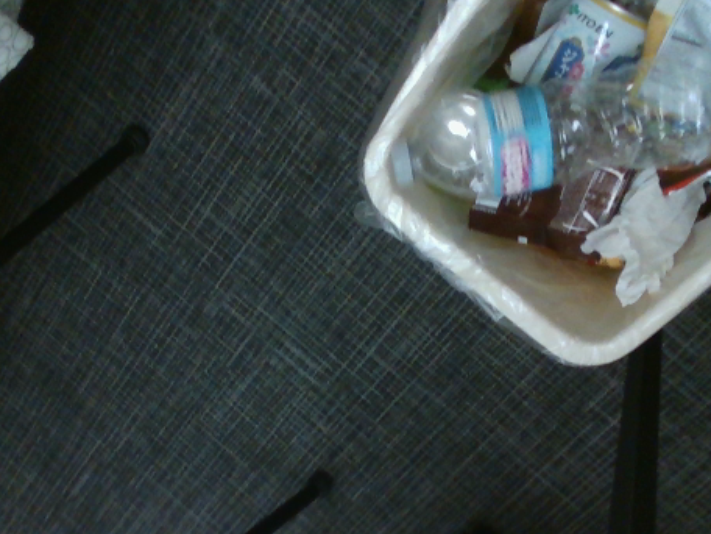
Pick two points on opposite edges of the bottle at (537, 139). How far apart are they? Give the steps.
Real size ≈ 19.9 cm
Endpoints: (392, 156), (707, 120)
Apparent size = √((707 - 392)² + (156 - 120)²) = 317 px
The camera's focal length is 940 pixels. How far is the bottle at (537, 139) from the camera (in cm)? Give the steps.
Distance = focal length × real size / apparent size = 940 × 19.9 / 317 = 59.0 cm
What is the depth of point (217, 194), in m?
1.045
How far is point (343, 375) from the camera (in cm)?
108.2
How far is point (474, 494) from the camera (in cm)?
108.3
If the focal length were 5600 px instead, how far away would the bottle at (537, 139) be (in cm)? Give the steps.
Distance = focal length × real size / apparent size = 5600 × 19.9 / 317 = 351.5 cm
